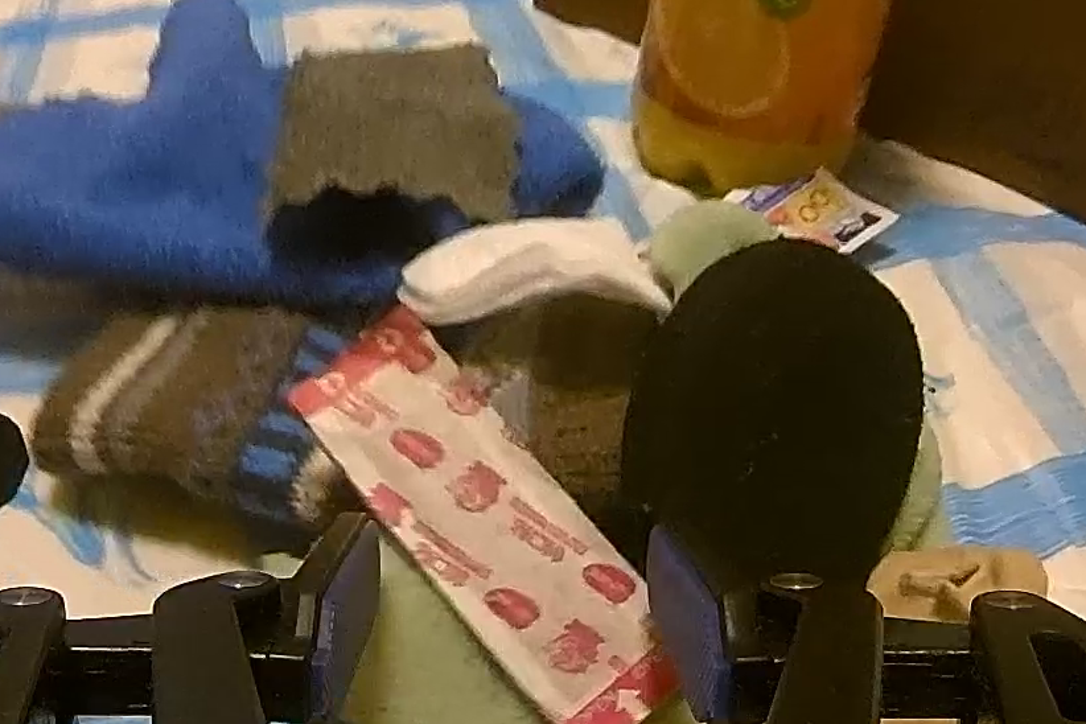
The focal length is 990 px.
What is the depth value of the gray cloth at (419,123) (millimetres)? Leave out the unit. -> 257
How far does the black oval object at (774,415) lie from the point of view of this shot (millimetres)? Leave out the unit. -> 191
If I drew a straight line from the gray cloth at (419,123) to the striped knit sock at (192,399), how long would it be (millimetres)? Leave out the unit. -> 94
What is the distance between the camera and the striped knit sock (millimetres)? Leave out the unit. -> 212
